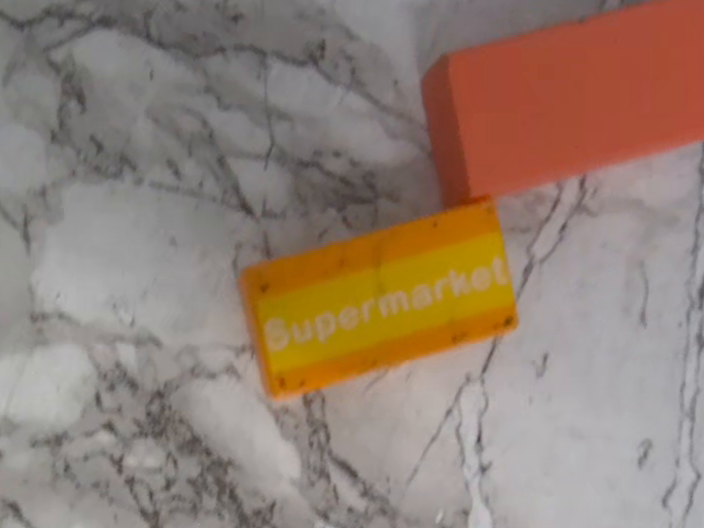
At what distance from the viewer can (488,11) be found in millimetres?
190

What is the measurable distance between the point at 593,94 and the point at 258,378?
93 millimetres

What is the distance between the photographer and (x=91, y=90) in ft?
0.531

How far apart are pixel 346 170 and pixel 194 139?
3.7 cm

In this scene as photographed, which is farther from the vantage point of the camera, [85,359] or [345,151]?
[345,151]

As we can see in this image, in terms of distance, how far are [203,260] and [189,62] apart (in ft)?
0.140

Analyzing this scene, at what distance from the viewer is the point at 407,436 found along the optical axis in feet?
0.574

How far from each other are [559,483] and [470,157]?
0.258 feet

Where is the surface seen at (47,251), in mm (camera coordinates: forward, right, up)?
(155, -71, 4)

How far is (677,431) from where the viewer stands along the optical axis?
194 millimetres

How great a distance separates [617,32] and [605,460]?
92mm

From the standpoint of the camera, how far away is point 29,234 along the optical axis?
15.5 cm

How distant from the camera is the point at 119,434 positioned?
0.510 ft

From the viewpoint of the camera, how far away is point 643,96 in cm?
18.1

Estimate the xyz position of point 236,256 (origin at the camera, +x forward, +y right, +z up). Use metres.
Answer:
(0.168, -0.028, 0.001)

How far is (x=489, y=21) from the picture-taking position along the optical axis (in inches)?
7.46

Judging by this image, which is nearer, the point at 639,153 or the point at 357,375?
the point at 357,375

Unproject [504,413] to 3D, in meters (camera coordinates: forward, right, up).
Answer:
(0.182, 0.036, -0.036)

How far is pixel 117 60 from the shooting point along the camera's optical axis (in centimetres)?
16.4

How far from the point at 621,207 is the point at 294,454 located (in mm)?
97
